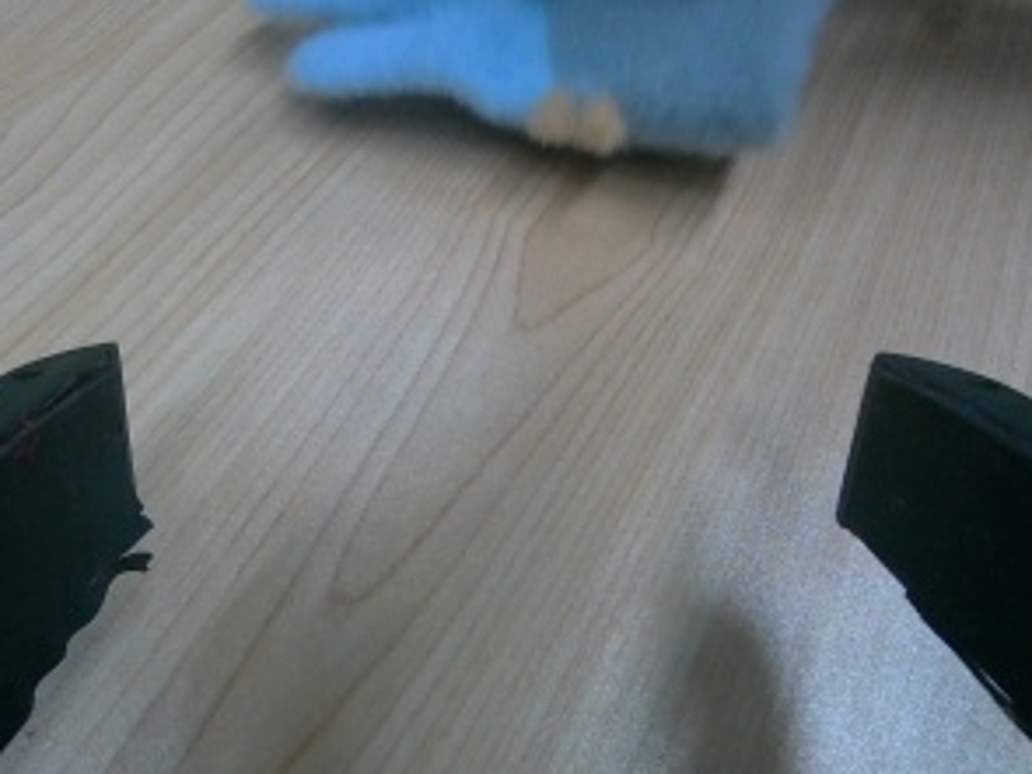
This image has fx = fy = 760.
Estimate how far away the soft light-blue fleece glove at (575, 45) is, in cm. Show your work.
True span ≈ 10.8 cm
Edge pixels: (295, 45), (813, 45)
Span in the image = 813 − 295 = 518 px
Distance = focal length × true span / span in the image = 760 × 10.8 / 518 = 15.8 cm
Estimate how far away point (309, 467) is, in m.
0.124
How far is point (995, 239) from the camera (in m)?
0.150
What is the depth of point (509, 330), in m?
0.139
